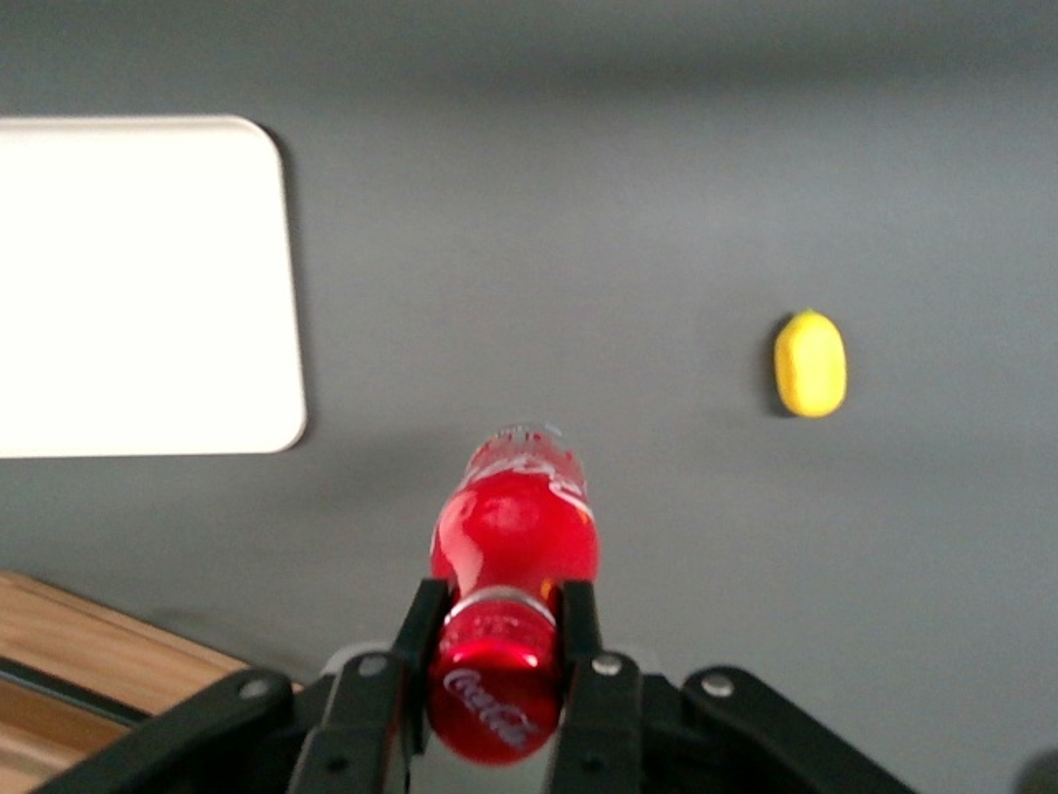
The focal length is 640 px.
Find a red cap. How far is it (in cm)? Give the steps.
Location: (493, 703)
Edges: (432, 669), (560, 682)
Apparent span = √((560 − 432)² + (682 − 669)²) = 129 px
Real span ≈ 2.4 cm
Distance = focal length × real span / apparent span = 640 × 2.4 / 129 = 11.9 cm
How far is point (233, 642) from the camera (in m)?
0.585
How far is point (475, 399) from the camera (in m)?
0.545
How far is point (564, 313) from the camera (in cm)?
53.3
